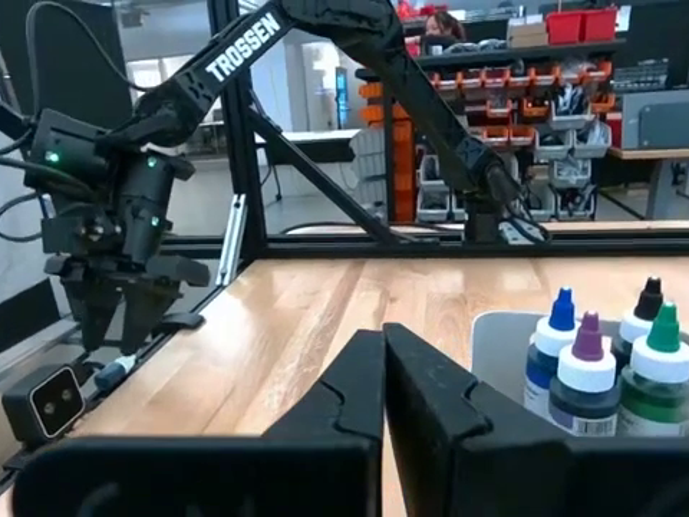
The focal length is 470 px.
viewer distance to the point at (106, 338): 47 centimetres
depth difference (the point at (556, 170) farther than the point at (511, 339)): 168 centimetres
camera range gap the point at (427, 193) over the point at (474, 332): 194 centimetres
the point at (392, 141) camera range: 245 centimetres
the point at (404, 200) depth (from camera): 253 centimetres
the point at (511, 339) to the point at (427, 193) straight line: 198 centimetres
